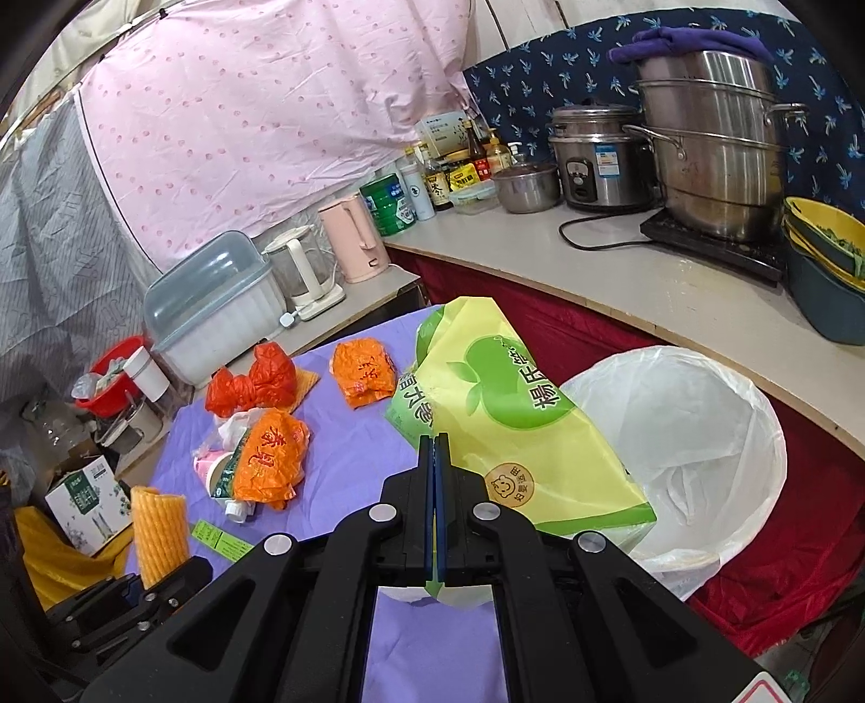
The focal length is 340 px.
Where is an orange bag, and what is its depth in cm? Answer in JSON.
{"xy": [361, 367], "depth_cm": 49.1}
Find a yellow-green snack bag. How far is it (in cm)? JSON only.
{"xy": [476, 384], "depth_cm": 13.6}
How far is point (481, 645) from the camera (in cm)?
19.6
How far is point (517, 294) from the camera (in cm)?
68.4
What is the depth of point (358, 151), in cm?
93.0
